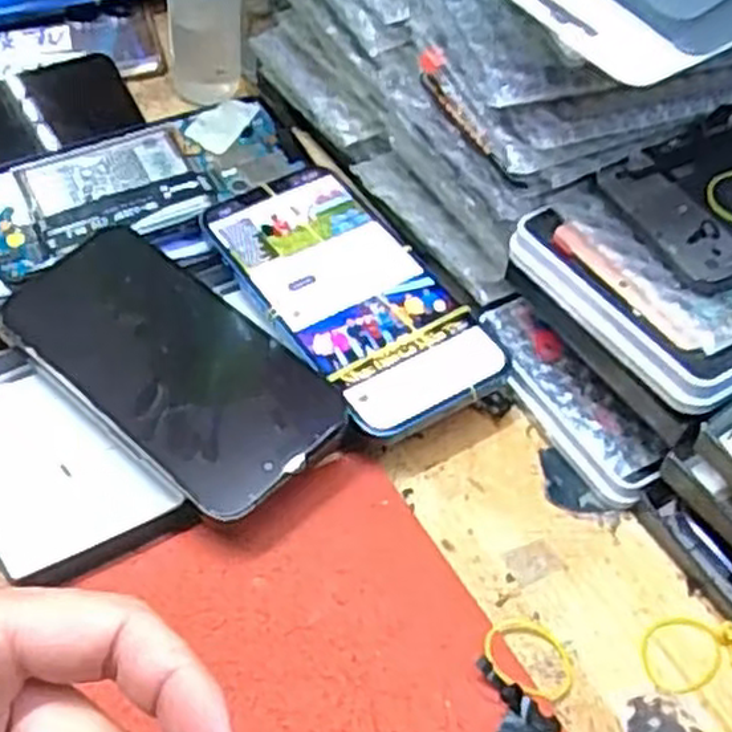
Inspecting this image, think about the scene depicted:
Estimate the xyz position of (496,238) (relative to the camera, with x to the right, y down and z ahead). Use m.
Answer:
(0.053, -0.052, 0.392)

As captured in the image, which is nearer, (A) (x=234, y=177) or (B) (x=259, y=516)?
(B) (x=259, y=516)

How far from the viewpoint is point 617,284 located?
0.342 metres

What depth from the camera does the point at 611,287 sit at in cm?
34.4

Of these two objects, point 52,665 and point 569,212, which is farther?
point 569,212

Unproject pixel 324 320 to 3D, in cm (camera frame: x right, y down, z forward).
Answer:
(-1.7, -1.8, 38.2)

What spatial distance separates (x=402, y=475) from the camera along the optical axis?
37.0 centimetres

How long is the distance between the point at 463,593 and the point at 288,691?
0.243ft

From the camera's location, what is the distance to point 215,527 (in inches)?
13.45

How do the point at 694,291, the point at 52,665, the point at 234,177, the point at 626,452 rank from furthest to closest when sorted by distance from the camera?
the point at 234,177 → the point at 626,452 → the point at 694,291 → the point at 52,665

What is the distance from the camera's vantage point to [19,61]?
0.501 m

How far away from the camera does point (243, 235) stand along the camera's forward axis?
1.342ft

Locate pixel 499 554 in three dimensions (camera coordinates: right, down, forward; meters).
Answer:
(0.049, 0.071, 0.352)

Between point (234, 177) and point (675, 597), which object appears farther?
point (234, 177)

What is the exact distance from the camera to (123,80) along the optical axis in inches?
19.72

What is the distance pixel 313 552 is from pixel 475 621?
63 millimetres

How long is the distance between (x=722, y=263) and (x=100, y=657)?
0.800 ft

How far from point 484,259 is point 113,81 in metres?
0.229

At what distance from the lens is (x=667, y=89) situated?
0.357 meters

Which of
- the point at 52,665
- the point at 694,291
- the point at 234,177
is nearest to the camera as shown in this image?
the point at 52,665

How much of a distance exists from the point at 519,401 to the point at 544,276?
2.16 inches

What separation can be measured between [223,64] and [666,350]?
11.11 inches

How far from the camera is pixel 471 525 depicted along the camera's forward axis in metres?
0.359
